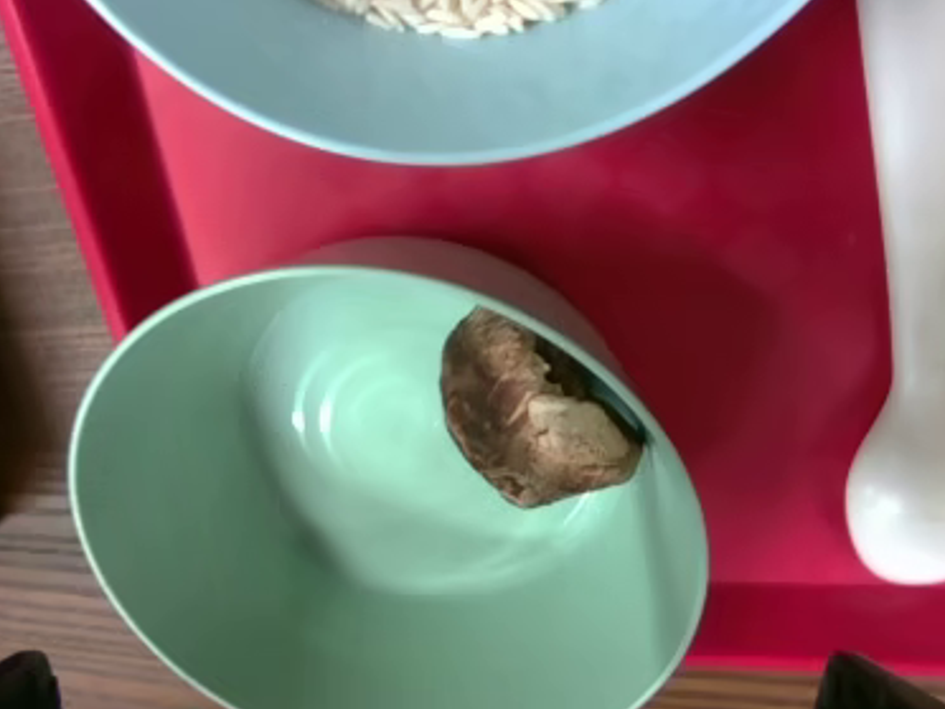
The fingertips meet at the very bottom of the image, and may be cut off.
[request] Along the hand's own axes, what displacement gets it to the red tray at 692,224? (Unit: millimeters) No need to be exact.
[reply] right 48, up 34 and forward 85
